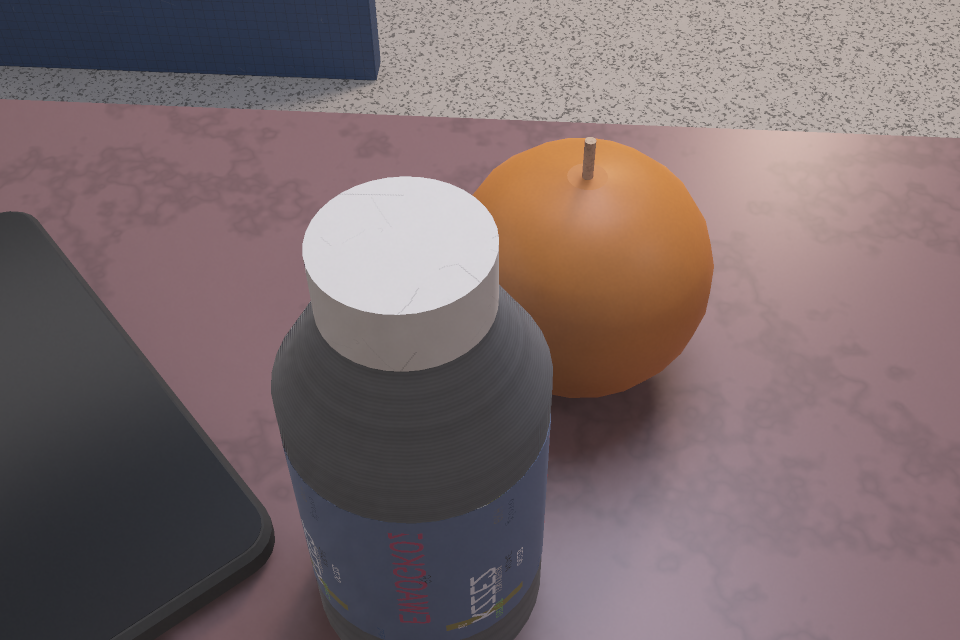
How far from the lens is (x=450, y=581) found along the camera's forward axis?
0.656ft

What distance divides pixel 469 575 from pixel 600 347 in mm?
64

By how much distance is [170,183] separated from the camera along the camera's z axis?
0.332 metres

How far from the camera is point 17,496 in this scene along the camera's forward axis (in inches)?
9.82

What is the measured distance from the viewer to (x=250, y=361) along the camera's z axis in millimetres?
286

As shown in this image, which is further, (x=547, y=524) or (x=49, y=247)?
(x=49, y=247)

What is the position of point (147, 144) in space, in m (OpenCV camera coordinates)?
(-0.103, -0.055, 0.344)

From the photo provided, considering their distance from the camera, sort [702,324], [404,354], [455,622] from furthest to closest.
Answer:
1. [702,324]
2. [455,622]
3. [404,354]

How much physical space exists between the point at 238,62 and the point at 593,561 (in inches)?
49.75

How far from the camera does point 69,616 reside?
0.754 ft

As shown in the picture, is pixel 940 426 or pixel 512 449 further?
pixel 940 426

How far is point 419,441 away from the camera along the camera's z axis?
0.569 ft

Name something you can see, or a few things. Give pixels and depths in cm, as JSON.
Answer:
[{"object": "bottle", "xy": [415, 418], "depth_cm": 17.2}]

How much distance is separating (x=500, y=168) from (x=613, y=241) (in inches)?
1.48

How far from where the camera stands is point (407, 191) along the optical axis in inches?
6.94

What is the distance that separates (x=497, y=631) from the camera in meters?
0.224

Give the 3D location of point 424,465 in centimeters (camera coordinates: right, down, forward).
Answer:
(-0.9, 2.3, 17.5)

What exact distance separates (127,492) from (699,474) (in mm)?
132
